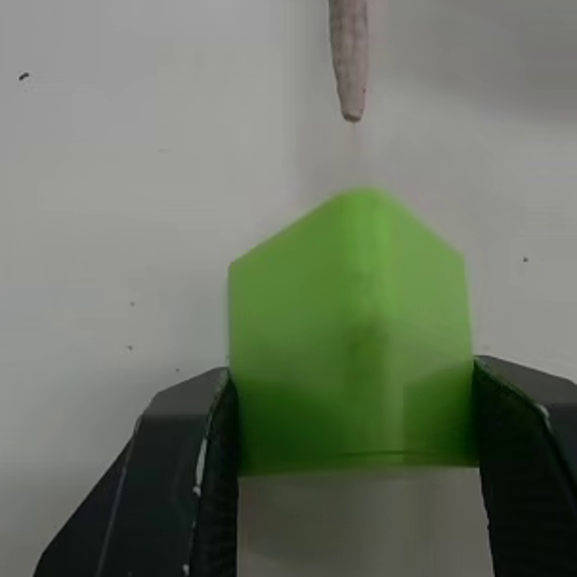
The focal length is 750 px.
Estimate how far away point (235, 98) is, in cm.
11.8
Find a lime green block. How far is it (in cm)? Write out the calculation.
Location: (346, 348)
Edges: (344, 192), (355, 469)
Size in pixels = sqrt((355 - 344)^2 + (469 - 192)^2) = 277 px
Actual size: about 3.3 cm
Distance = focal length * actual size / size in pixels = 750 * 3.3 / 277 = 8.9 cm
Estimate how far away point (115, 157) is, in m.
0.11
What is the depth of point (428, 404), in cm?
8.6
